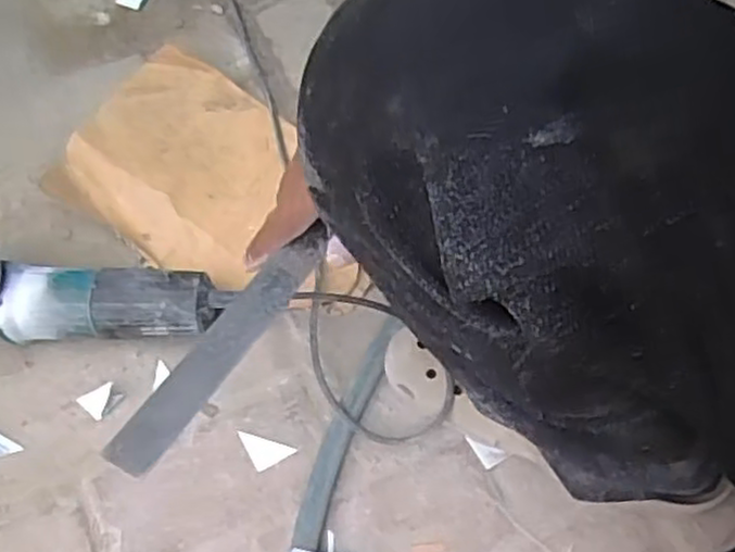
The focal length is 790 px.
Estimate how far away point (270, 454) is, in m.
0.67
